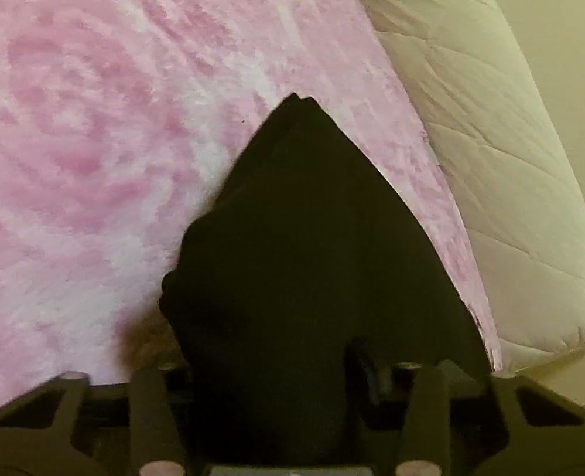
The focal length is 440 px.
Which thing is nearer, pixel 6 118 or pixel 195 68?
pixel 6 118

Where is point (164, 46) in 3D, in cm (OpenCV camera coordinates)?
(-6.3, -9.5, 19.5)

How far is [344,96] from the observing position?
15.67 inches

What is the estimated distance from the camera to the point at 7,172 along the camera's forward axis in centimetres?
10.7

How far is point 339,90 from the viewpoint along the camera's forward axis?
0.393m

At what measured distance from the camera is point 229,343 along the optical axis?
0.386ft

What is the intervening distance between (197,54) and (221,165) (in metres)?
0.069

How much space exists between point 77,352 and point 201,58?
169 millimetres

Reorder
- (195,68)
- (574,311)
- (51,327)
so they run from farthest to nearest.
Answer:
(574,311) > (195,68) > (51,327)

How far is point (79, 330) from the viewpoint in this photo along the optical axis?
115mm

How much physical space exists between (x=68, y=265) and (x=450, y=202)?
2.000 feet

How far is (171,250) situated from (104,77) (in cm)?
7.4

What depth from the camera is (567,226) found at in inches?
25.26

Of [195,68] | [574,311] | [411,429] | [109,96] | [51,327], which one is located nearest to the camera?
[411,429]

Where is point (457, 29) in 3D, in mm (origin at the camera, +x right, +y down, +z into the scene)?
(293, -374, 681)

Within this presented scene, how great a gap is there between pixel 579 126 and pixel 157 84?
0.861 meters

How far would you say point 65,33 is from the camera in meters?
0.142

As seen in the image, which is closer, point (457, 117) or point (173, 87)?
point (173, 87)

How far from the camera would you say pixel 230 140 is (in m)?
0.213

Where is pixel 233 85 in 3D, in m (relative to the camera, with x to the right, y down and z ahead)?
(-0.033, -0.086, 0.237)

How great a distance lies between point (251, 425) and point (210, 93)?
16.6 centimetres

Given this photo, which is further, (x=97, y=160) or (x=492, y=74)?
(x=492, y=74)

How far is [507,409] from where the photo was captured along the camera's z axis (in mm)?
74
